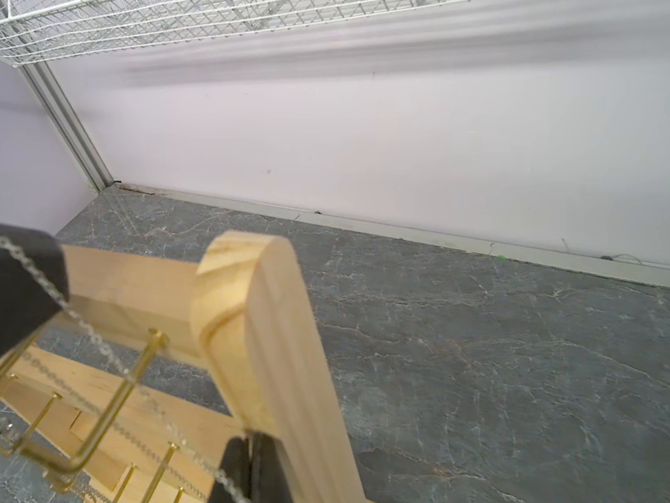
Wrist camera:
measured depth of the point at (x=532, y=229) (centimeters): 44
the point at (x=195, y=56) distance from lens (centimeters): 45
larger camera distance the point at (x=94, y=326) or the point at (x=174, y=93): point at (x=174, y=93)
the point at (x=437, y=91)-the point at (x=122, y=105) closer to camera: point at (x=437, y=91)
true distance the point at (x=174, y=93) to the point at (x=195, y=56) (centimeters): 7
